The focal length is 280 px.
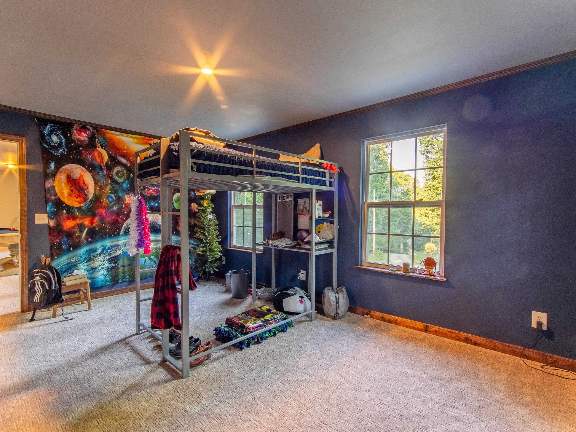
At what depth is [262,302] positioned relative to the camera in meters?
4.07

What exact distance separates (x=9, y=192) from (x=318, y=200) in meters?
10.2

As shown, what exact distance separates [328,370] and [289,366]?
318 millimetres

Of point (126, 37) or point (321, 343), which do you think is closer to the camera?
point (126, 37)

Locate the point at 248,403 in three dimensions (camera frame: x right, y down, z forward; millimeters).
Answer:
(-267, 1265, 1895)

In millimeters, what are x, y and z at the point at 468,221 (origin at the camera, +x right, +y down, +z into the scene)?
(1768, 58, 2834)

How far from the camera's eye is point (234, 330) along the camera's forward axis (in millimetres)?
2780

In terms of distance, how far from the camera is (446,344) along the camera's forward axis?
2806 millimetres

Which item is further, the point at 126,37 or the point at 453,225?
the point at 453,225

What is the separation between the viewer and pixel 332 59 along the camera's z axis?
7.75 feet

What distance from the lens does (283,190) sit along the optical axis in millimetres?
3604

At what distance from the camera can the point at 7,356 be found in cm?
242

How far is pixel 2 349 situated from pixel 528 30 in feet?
16.6

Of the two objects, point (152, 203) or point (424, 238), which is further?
point (152, 203)

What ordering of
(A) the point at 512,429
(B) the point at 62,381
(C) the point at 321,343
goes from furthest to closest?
(C) the point at 321,343
(B) the point at 62,381
(A) the point at 512,429

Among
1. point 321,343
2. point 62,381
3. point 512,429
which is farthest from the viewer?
point 321,343

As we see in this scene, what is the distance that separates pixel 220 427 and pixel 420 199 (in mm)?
2787

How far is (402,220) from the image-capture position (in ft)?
10.7

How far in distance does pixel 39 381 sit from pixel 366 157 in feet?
12.4

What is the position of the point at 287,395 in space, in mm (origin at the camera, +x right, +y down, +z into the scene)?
(-4, 1261, 1985)

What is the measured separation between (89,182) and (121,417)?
3392 mm

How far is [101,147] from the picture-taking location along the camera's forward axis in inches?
161

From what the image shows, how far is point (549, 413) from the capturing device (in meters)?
1.88
